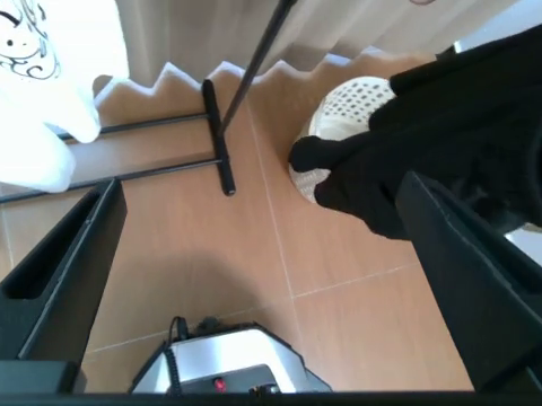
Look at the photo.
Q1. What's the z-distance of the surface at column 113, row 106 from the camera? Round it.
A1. Approx. 118 cm.

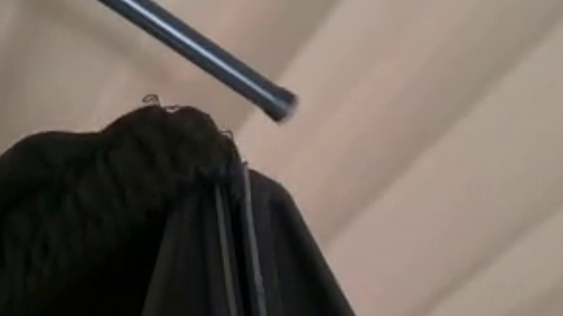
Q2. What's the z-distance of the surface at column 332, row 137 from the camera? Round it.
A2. Approx. 70 cm.

